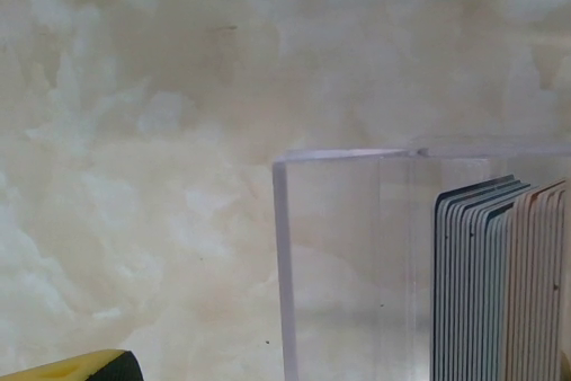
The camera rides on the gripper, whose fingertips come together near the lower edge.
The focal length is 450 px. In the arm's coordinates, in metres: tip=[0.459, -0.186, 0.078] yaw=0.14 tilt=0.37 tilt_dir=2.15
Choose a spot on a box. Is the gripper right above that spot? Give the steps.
Box: at (353, 206)
Going straight down, the gripper lands at: (384, 290)
Gap right in the picture ≈ -0.011 m
Gap up in the picture ≈ 0.030 m
Picture right, in the arm's axes = (cos(yaw), sin(yaw)) = (cos(0.14), sin(0.14)) = (0.990, 0.140)
Picture up, in the arm's axes = (-sin(yaw), cos(yaw)) = (-0.140, 0.990)
Move = gap right * picture right + gap up * picture up = -0.011 * (0.990, 0.140) + 0.030 * (-0.140, 0.990) = (-0.015, 0.028) m
Target = tip + move = (0.459, -0.186) + (-0.015, 0.028) = (0.444, -0.158) m
Length of the move = sqrt((-0.015)^2 + 0.028^2) = 0.032 m
Lined up (within 0.02 m)? 0.032 >= 0.02, so no
